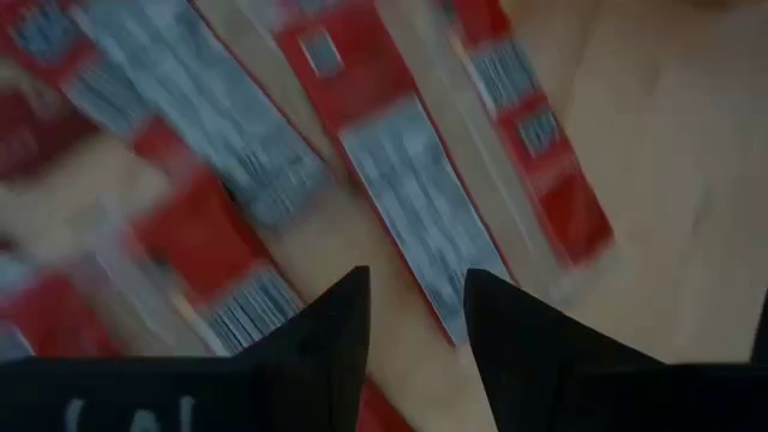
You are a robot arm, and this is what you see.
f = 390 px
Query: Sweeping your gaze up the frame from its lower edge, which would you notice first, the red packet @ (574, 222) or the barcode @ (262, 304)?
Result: the barcode
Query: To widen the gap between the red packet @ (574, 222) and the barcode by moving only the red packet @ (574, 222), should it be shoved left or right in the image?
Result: right
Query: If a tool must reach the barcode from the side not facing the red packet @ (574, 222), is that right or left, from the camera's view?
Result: left
